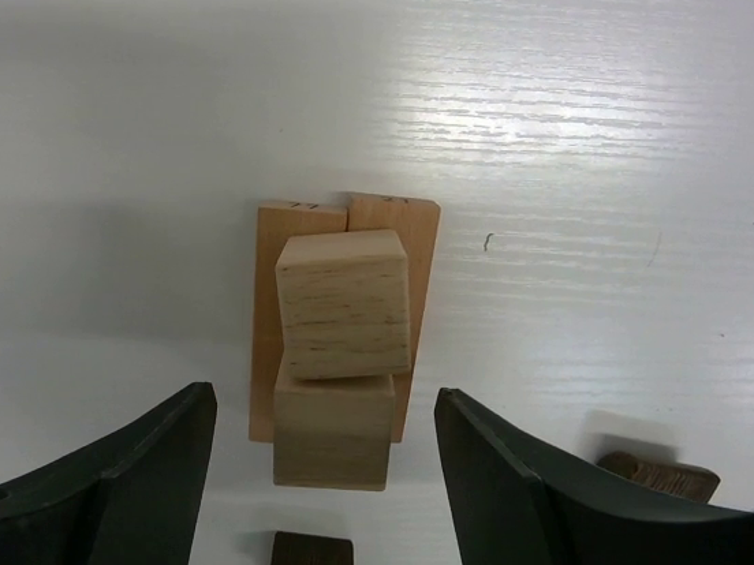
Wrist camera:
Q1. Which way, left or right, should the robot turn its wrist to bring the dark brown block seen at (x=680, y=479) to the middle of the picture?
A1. right

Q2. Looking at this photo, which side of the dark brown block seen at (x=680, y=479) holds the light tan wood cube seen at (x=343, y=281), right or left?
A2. left

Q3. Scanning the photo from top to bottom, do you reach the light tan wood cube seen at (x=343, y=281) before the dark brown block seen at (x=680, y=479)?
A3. yes

